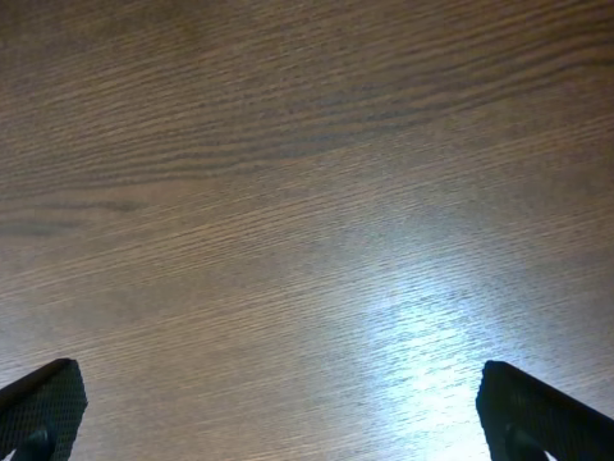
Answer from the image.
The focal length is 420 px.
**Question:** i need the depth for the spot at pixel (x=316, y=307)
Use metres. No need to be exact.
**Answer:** about 0.25 m

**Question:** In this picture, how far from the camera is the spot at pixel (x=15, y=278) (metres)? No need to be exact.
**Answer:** about 0.23 m

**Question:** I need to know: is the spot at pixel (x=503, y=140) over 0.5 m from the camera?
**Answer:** nope

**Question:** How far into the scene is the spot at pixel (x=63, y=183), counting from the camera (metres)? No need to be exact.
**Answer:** about 0.22 m

